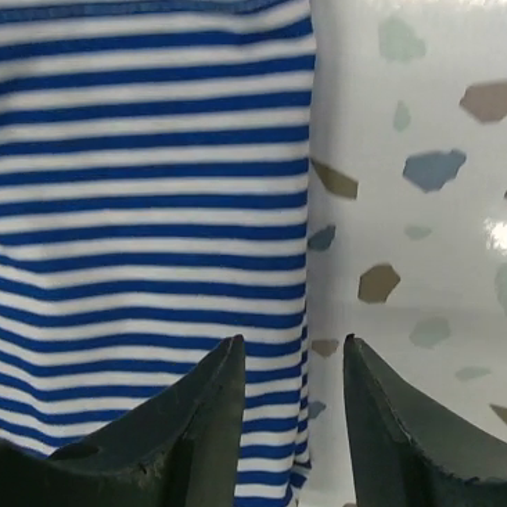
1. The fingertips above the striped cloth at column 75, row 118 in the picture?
No.
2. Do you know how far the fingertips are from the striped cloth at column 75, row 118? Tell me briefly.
It measures 10.2cm.
